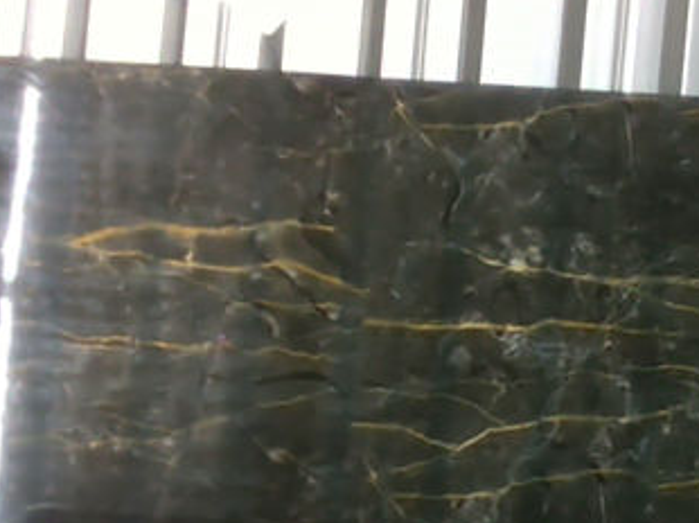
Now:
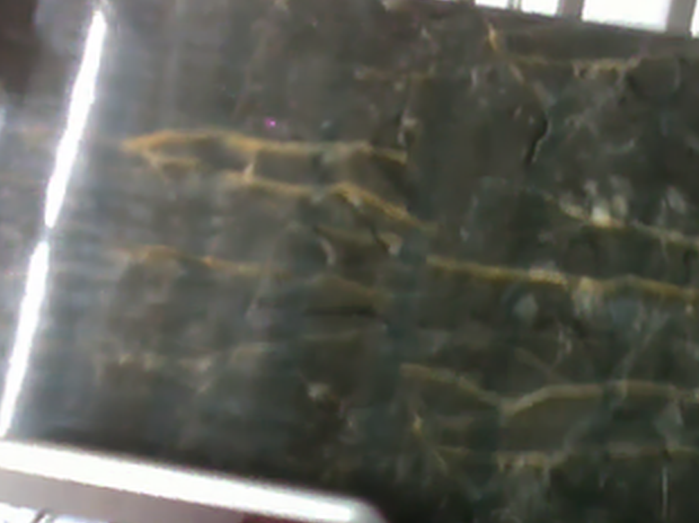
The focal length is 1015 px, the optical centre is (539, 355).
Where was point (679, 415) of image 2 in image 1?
[608, 441]
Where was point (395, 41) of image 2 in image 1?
[312, 121]
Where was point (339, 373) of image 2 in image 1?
[295, 436]
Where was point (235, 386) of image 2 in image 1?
[201, 458]
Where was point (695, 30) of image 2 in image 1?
[584, 84]
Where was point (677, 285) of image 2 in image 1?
[593, 322]
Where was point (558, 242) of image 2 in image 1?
[481, 293]
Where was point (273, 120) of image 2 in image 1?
[207, 207]
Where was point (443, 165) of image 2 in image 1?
[368, 235]
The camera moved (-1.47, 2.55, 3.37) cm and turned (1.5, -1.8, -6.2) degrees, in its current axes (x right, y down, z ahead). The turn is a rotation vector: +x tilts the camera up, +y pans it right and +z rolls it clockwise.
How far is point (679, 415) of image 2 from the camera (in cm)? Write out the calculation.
Match in image 1: (608, 441)
Lens distortion: small
Corrected for the turn = (608, 441) rotated by (-1.5, 1.8, 6.2) degrees = (629, 477)
Shift in y = 477 - 415 = 62 px
Pixels from centre = 477 - 355 = 122 px
Depth = (focal length · move down - pixels from centre · move ahead) / shift = (1015 · 2.55 - 122 · 3.37) / 62 = (2588.25 - 411.14) / 62 = 2177.11 / 62 = 35.1 cm
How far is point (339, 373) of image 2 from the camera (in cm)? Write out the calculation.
Match in image 1: (295, 436)
Lens distortion: small
Corrected for the turn = (295, 436) rotated by (-1.5, 1.8, 6.2) degrees = (319, 437)
Shift in y = 437 - 373 = 64 px
Pixels from centre = 437 - 355 = 82 px
Depth = (focal length · move down - pixels from centre · move ahead) / shift = (1015 · 2.55 - 82 · 3.37) / 64 = (2588.25 - 276.34) / 64 = 2311.91 / 64 = 36.1 cm
